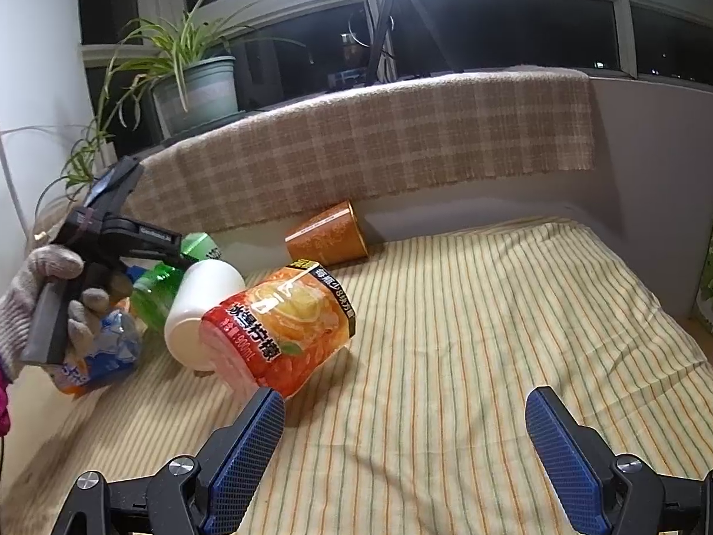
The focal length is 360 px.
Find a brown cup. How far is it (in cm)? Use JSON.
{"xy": [331, 238], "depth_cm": 38.0}
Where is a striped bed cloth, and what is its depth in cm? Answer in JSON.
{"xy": [404, 530], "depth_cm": 15.7}
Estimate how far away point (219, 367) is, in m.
0.236
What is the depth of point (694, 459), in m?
0.145
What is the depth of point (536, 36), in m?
0.929
